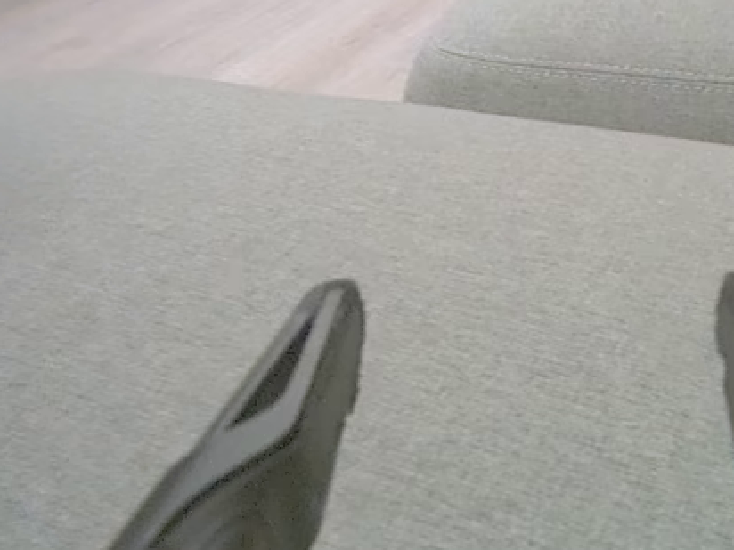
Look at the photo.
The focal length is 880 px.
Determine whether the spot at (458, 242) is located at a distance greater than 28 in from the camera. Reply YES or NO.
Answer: NO
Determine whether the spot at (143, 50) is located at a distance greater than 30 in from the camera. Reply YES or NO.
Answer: YES
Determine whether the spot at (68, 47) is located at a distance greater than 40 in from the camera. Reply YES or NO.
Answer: YES
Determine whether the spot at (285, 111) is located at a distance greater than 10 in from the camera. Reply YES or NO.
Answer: YES
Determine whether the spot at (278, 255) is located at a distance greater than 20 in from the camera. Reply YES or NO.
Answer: NO
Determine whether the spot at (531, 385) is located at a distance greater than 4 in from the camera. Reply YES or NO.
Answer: YES
